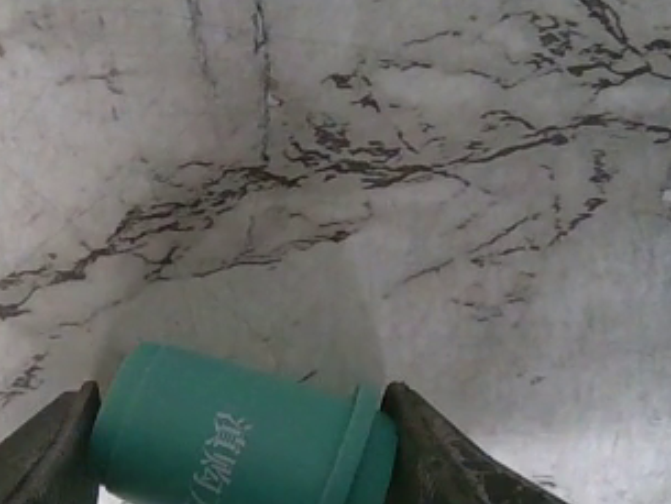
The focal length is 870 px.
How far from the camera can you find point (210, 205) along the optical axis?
5.97 inches

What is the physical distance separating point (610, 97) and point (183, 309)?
83mm

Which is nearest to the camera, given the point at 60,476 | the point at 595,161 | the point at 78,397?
the point at 60,476

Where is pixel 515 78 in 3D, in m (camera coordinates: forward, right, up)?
(0.154, 0.031, 0.030)

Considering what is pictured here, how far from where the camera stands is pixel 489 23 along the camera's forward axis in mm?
152

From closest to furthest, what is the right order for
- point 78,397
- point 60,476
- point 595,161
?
1. point 60,476
2. point 78,397
3. point 595,161

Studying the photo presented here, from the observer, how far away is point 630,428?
6.51 inches

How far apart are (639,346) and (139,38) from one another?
0.105 metres

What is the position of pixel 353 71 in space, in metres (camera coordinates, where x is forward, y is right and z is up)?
(0.151, 0.003, 0.031)

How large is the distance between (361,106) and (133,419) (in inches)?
2.58

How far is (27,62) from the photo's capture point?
0.476 ft

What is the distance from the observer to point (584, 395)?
0.164 m

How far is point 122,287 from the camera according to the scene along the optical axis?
0.152 metres

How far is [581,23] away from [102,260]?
0.303 feet

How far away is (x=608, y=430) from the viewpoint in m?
0.165

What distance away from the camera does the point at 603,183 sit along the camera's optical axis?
0.520ft

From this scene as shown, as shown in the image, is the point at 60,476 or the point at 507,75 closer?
the point at 60,476

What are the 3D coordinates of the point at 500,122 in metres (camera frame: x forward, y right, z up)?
(0.155, 0.028, 0.022)

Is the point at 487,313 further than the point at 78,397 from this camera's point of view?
Yes

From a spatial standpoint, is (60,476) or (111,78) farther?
(111,78)

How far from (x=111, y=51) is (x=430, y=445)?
3.32 inches

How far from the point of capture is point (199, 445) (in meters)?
0.128

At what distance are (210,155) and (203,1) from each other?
26 millimetres
